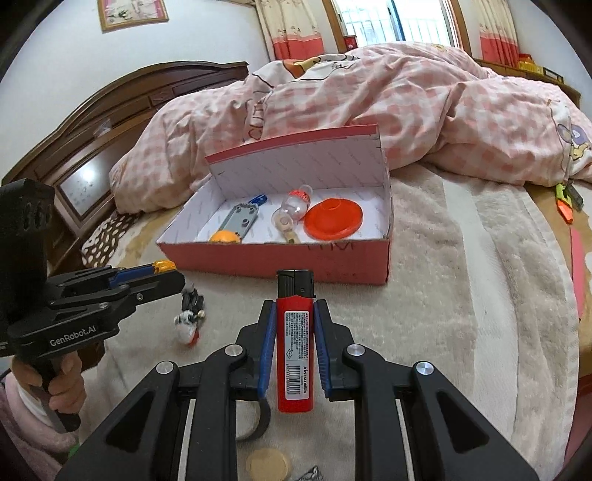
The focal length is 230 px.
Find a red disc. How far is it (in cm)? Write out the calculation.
Location: (333, 219)
Endpoints: (304, 219), (362, 219)
Apparent size = 362 - 304 = 58 px
Actual size ≈ 7.0 cm
Distance from the camera = focal length · actual size / apparent size = 230 · 7.0 / 58 = 27.8 cm
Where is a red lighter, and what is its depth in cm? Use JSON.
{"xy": [295, 284], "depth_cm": 12.1}
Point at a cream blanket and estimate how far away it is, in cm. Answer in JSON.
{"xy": [477, 298], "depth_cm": 14.4}
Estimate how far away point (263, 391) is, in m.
0.068
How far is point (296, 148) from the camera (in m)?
0.292
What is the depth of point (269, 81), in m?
0.360
